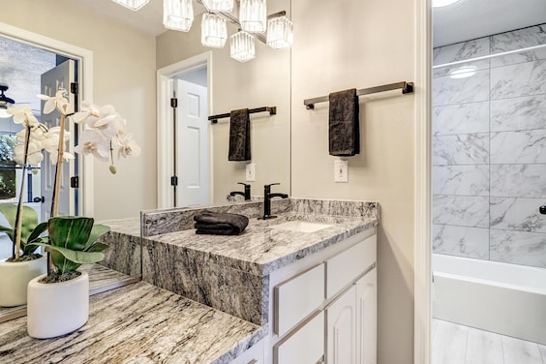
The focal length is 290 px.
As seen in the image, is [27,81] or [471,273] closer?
[27,81]

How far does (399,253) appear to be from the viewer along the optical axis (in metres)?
1.53

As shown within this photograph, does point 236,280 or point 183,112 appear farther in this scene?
point 183,112

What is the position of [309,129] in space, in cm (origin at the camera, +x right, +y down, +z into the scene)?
(23, -33, 181)

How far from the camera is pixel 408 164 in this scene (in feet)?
4.86

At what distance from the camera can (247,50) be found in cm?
164

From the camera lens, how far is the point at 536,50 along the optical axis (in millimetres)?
2490

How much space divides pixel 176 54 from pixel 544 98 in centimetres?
307

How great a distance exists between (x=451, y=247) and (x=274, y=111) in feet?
7.90

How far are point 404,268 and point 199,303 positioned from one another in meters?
1.12

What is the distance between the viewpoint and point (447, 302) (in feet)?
7.64

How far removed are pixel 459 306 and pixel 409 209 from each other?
139 centimetres

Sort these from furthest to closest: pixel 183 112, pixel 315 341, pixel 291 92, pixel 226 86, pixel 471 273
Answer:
pixel 471 273 → pixel 291 92 → pixel 226 86 → pixel 183 112 → pixel 315 341

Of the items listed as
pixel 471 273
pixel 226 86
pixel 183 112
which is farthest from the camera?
pixel 471 273

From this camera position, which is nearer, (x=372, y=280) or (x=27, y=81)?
(x=27, y=81)

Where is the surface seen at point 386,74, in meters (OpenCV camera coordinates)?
(0.61, -0.58, 1.53)

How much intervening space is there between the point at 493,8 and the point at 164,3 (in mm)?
2505

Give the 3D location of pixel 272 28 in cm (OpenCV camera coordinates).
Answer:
(0, -92, 171)

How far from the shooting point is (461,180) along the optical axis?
2891 mm

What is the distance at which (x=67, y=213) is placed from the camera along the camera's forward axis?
34.7 inches

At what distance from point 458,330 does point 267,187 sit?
73.8 inches

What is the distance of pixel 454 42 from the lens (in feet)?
9.34

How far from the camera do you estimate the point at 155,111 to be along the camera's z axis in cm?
110
